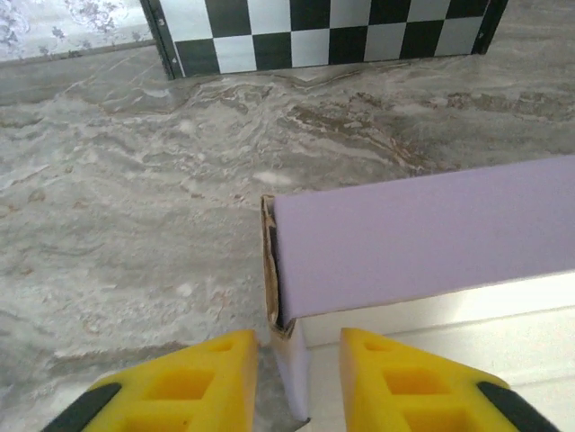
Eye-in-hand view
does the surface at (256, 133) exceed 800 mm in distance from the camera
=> no
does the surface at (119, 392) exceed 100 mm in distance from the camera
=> no
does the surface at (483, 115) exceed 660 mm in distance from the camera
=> no
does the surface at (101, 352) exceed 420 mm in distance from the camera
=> no
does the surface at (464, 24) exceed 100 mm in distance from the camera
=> yes
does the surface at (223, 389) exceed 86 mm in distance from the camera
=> no
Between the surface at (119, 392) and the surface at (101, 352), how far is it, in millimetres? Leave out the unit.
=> 189
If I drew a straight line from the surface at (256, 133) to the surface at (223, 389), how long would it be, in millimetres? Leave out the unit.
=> 290
